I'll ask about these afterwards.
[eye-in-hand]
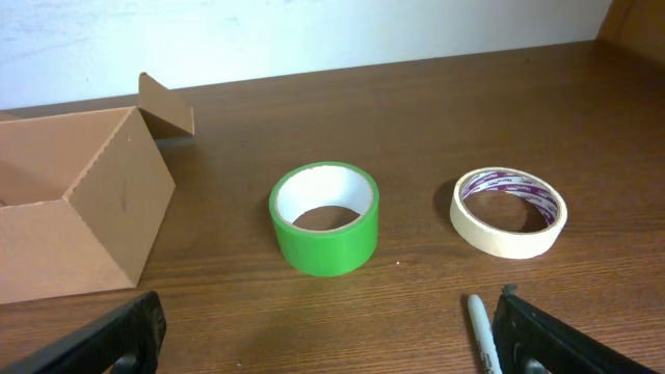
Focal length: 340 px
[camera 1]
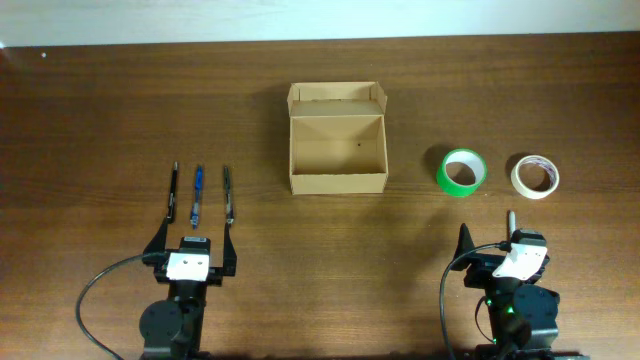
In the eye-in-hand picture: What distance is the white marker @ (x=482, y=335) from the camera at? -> 227 mm
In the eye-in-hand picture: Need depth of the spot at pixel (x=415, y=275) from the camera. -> 271 mm
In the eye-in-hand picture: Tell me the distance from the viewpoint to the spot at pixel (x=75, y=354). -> 63 mm
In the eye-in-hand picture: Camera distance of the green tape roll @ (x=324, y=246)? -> 251 mm
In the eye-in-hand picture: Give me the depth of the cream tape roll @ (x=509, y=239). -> 266 mm
